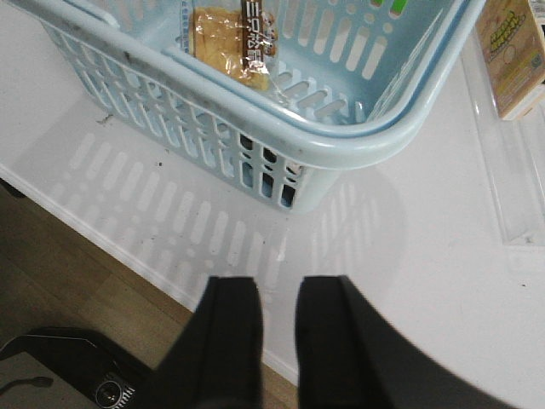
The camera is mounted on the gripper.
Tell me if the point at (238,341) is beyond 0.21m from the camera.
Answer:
No.
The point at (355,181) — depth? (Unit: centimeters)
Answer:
41.9cm.
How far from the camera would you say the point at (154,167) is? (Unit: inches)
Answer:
16.0in.
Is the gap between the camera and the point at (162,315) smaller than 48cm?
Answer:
No.
